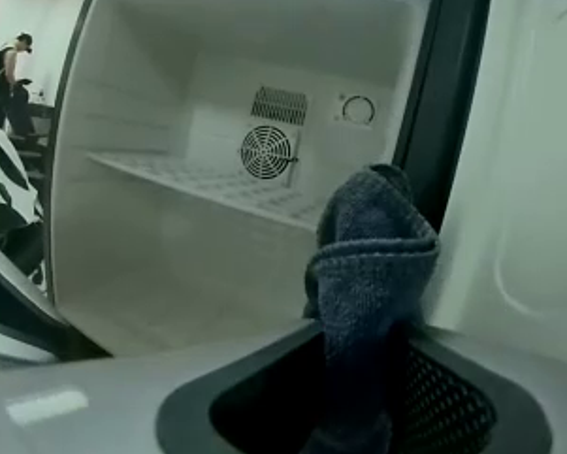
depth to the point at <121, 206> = 43 centimeters.
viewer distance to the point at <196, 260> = 52 centimeters.
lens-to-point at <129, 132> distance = 40 centimeters.
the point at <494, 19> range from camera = 8 centimeters.
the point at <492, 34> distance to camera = 9 centimeters.
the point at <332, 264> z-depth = 10 centimeters.
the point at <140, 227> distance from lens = 48 centimeters.
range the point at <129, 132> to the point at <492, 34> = 45 centimeters.
